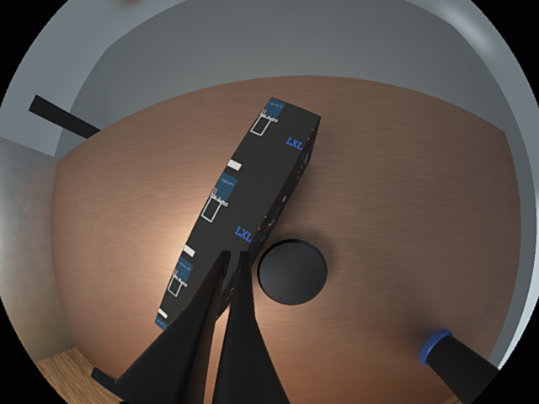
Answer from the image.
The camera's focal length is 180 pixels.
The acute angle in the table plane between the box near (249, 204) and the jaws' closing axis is 60 deg.
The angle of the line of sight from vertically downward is 10 deg.
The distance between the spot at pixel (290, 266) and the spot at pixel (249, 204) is 10 centimetres.
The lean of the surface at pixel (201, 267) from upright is 90 deg.
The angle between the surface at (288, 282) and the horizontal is 0 deg.
